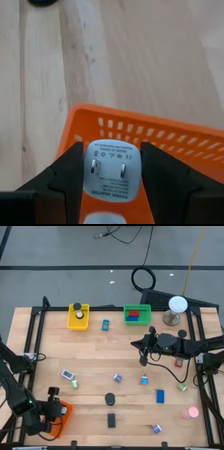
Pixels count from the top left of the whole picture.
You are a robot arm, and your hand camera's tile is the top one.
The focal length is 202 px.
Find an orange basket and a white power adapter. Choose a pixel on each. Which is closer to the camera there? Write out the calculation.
Orange basket: pixel (184, 152), depth ≈ 15.3 cm
White power adapter: pixel (109, 173), depth ≈ 9.4 cm
Depths: 9.4 < 15.3
Closer to the camera: white power adapter
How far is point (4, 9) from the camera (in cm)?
23.5
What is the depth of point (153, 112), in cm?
17.8
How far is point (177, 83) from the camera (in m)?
0.184
